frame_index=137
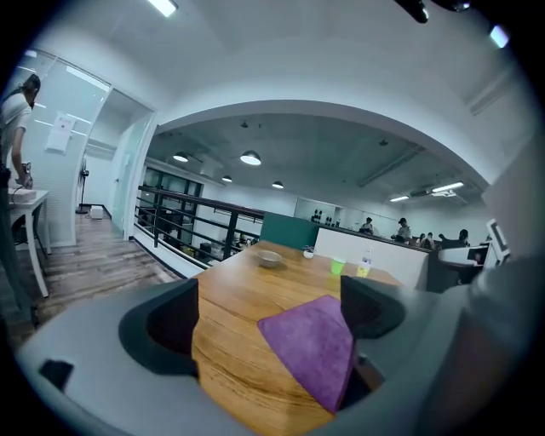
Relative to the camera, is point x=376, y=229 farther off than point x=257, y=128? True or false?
True.
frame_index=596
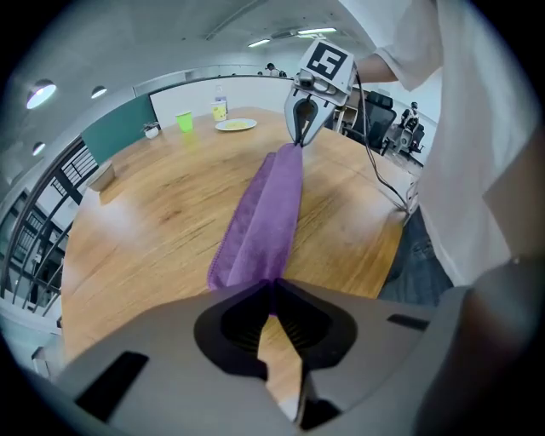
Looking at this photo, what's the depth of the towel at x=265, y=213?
From where the picture was taken, the towel at x=265, y=213 is about 0.16 m away.
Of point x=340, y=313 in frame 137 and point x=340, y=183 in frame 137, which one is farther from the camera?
Given point x=340, y=183 in frame 137 and point x=340, y=313 in frame 137, the farther one from the lens is point x=340, y=183 in frame 137.
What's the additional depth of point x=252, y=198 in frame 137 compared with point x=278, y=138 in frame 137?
Point x=252, y=198 in frame 137 is farther from the camera than point x=278, y=138 in frame 137 by 1.60 m.
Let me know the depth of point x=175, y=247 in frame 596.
Point x=175, y=247 in frame 596 lies at roughly 0.14 m from the camera.
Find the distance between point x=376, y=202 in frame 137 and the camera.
The camera's distance to point x=376, y=202 in frame 137 comes out to 3.73 m.
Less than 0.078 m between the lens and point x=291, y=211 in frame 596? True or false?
False.
